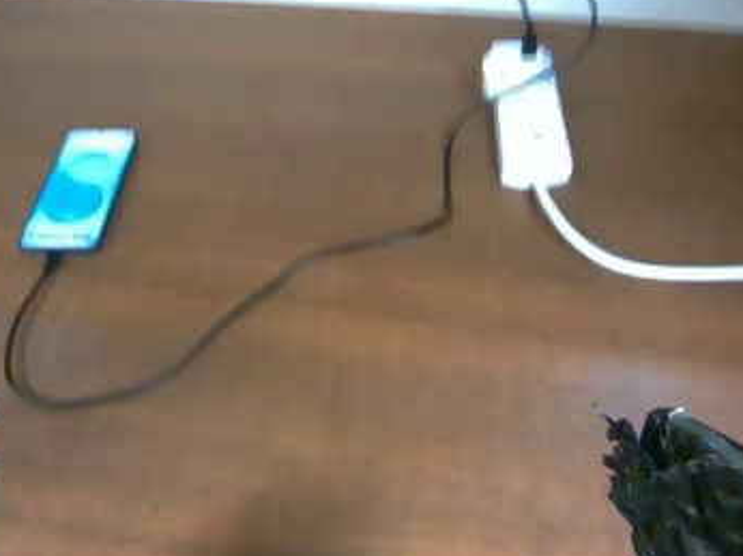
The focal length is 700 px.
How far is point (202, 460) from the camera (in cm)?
49.2
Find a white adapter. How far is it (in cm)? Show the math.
Location: (531, 127)
Edges: (495, 120), (560, 107)
Apparent size = sqrt((560 - 495)^2 + (120 - 107)^2) = 66 px
Physical size ≈ 6.8 cm
Distance from the camera = focal length * physical size / apparent size = 700 * 6.8 / 66 = 72.1 cm
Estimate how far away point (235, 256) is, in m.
0.623
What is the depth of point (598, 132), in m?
0.726
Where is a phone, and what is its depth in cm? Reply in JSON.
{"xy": [67, 222], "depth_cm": 64.8}
